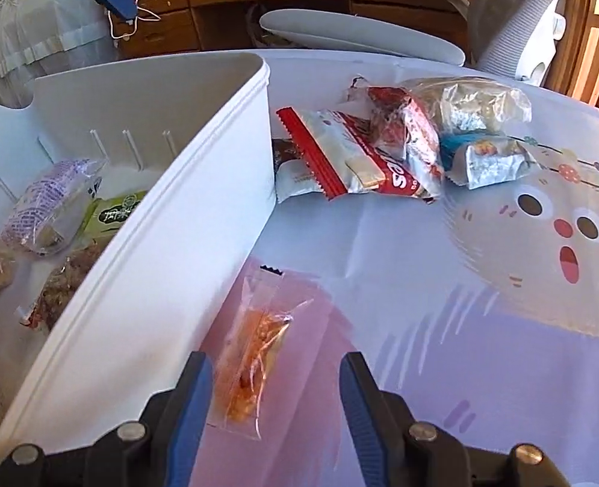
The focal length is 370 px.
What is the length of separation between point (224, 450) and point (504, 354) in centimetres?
13.1

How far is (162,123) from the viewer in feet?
0.693

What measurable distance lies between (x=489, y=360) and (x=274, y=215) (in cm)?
13.7

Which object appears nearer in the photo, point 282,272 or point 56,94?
point 282,272

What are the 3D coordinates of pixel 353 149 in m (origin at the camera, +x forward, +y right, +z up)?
(0.179, 0.027, 0.047)

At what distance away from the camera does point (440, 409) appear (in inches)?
5.32

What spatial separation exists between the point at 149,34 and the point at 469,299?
1.280 m

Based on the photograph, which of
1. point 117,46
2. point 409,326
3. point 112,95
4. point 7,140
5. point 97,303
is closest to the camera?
point 97,303

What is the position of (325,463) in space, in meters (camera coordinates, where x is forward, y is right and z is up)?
(0.127, 0.012, -0.087)

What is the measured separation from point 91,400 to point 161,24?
1.254m

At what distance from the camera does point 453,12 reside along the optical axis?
741mm

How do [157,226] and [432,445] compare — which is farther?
[157,226]

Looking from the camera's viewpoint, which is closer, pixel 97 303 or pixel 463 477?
pixel 463 477

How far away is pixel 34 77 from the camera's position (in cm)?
116.0

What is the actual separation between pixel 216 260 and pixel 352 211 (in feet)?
0.286

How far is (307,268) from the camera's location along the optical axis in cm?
18.5

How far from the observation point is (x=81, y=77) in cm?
20.0

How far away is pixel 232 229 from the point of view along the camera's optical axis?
0.160 m

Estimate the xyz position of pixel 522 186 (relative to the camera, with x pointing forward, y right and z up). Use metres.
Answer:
(0.208, 0.146, 0.039)

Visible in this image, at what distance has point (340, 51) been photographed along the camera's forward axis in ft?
1.136

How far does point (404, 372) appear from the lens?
14.8 cm

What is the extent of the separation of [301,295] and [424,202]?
0.302 feet

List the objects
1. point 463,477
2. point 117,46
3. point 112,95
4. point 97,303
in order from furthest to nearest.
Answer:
point 117,46
point 112,95
point 97,303
point 463,477
